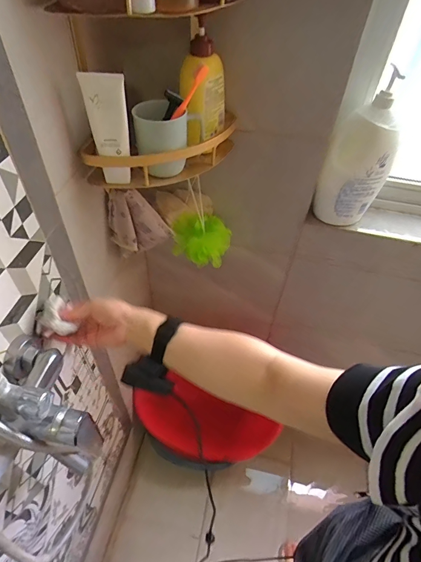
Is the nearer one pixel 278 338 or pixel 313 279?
pixel 313 279

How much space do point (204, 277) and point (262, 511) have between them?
915 mm

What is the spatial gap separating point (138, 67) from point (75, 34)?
0.159m

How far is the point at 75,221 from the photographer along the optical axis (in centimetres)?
57.9

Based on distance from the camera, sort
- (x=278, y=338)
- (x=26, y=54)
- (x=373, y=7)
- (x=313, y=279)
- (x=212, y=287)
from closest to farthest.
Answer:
(x=26, y=54) → (x=373, y=7) → (x=313, y=279) → (x=212, y=287) → (x=278, y=338)

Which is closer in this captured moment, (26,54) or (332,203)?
(26,54)

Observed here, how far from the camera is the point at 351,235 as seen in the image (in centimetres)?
79.3

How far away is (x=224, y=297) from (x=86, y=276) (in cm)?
54.0

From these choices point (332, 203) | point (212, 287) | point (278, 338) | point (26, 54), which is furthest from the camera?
point (278, 338)

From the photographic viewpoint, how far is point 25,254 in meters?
0.470

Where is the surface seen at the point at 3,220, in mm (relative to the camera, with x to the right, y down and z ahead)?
(-247, -72, 418)

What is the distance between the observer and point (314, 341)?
1.179 m

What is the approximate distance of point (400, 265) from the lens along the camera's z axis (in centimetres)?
85.1

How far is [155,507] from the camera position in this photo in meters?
1.216

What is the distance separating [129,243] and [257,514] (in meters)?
1.123

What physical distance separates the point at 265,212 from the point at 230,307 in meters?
0.418

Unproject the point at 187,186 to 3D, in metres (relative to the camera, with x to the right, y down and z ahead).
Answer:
(-0.050, -0.208, 0.772)

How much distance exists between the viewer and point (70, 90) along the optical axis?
0.495 meters

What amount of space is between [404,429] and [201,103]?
514 millimetres

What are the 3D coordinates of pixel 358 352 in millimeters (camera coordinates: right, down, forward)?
(491, 236, 1164)

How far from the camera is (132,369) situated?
1.549 feet

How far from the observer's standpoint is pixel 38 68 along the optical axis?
1.403ft

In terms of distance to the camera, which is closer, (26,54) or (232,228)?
(26,54)
